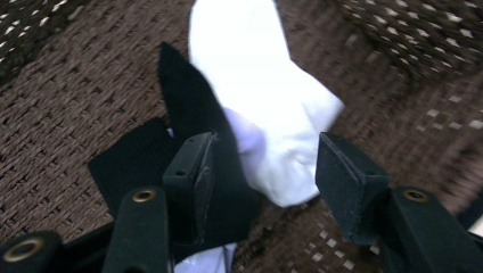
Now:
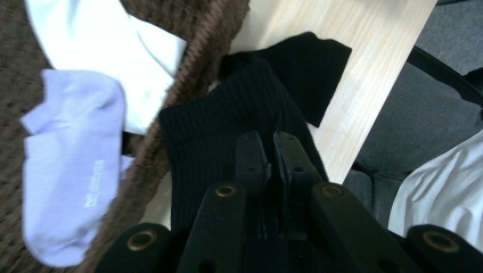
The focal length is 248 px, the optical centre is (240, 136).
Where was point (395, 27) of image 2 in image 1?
out of view
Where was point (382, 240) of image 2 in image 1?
on the gripper
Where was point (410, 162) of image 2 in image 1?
out of view
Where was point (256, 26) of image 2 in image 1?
hidden
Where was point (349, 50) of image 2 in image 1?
out of view
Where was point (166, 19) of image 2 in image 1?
[324, 74]
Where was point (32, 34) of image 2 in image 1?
[181, 53]
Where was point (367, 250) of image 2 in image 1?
on the gripper
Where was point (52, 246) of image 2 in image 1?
out of view
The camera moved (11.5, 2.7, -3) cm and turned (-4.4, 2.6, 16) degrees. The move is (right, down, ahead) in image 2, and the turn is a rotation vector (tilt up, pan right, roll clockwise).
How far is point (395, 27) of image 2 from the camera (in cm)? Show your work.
In image 1: out of view, so can't triangulate
Depth by eye ~ 27.3 cm
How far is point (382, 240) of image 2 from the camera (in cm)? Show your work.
In image 1: it moves with the camera, so can't triangulate
Depth by eye ~ 5.4 cm
